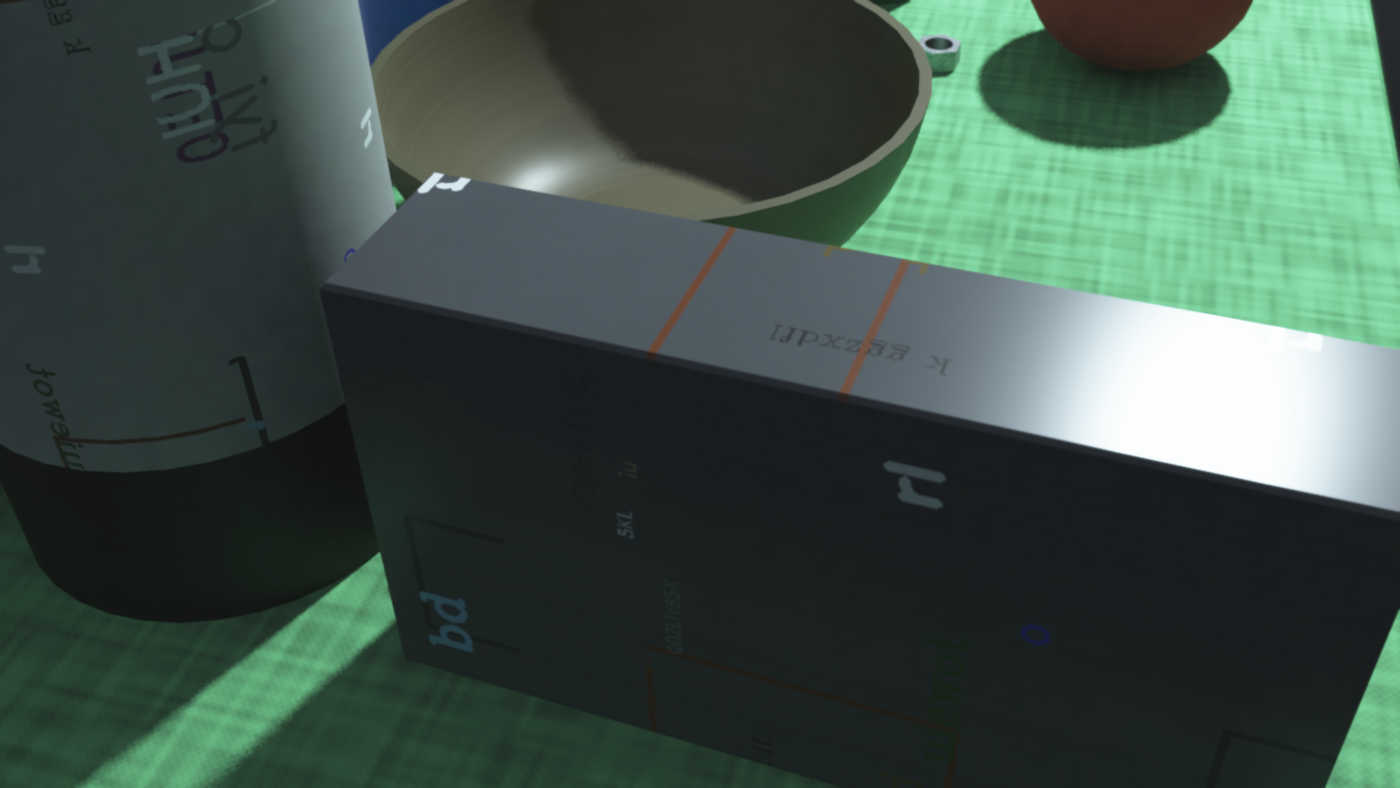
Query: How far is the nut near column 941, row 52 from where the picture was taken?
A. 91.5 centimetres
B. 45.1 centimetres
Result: B
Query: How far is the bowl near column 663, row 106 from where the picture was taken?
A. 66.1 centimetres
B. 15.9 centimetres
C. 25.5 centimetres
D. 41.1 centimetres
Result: D
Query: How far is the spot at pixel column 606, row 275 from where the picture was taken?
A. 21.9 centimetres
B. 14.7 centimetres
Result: A
